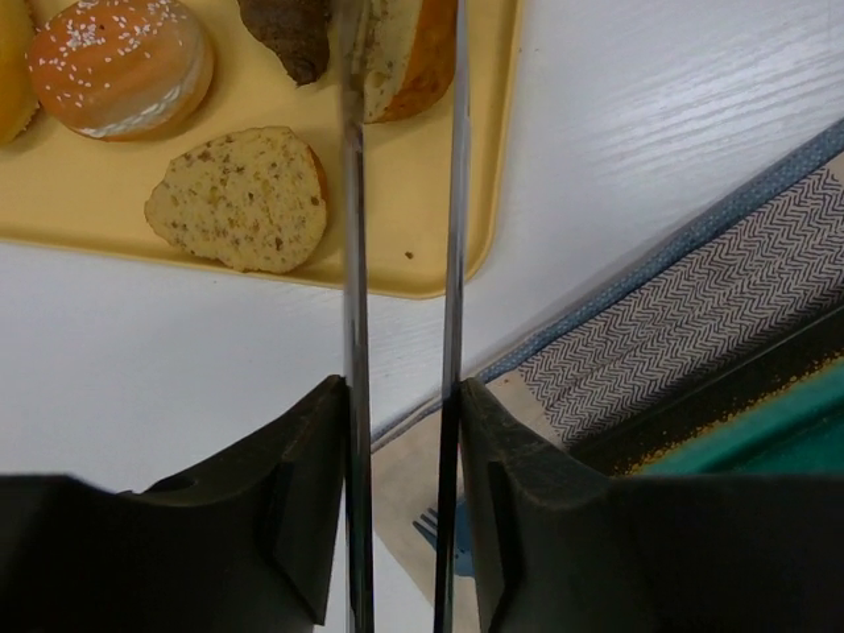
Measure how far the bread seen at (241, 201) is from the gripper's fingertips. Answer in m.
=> ~0.128m.
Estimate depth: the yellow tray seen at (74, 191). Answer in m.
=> ~0.267m.
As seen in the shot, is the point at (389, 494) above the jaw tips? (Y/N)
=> N.
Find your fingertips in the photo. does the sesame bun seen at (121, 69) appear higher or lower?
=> Higher.
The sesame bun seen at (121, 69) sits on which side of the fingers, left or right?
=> Left.
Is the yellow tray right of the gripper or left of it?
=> Left.
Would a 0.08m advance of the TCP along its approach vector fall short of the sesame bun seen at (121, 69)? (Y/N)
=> Y.
